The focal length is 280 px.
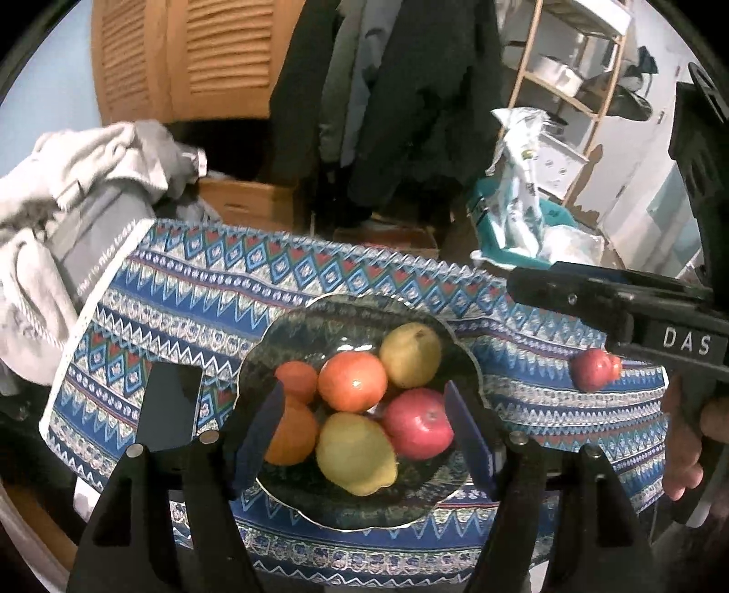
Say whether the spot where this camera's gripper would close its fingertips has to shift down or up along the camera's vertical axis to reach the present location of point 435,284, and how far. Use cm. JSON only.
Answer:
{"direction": "up", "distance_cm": 6.8}

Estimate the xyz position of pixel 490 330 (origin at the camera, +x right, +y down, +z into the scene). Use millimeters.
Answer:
(162, 28, 329)

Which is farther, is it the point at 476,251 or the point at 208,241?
the point at 476,251

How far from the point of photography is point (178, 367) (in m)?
0.27

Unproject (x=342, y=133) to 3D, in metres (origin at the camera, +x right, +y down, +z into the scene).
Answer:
(-0.038, -0.333, 0.462)

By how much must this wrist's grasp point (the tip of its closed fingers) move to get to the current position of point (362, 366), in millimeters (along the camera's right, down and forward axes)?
(0, 20, 128)

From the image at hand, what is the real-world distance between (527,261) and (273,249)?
0.48 metres

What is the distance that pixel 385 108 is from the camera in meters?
0.38

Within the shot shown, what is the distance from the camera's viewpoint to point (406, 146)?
0.46 meters

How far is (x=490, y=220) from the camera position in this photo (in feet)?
1.72

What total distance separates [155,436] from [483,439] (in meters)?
0.31

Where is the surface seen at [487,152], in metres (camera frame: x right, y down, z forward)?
(0.251, -0.313, 0.460)

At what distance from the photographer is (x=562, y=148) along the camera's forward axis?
0.53 m

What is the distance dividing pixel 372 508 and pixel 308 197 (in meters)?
0.79

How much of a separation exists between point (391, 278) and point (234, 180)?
625 millimetres

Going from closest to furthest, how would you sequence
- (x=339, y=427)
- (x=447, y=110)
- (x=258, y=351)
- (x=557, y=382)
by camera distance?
(x=339, y=427) → (x=258, y=351) → (x=557, y=382) → (x=447, y=110)

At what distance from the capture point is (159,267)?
0.32 meters

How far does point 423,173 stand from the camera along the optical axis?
0.57m

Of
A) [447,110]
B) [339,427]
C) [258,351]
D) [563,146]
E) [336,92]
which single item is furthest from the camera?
[563,146]

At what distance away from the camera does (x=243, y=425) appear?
0.267ft

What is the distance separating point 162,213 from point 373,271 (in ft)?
1.97

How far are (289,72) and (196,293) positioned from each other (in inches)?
17.31

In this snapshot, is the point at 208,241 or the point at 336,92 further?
the point at 336,92

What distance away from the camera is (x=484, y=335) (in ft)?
1.07

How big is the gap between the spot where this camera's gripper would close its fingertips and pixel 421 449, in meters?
0.14

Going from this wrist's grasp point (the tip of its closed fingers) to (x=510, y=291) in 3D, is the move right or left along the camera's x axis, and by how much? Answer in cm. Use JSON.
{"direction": "right", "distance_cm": 7.5}

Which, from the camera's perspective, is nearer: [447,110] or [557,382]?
[557,382]
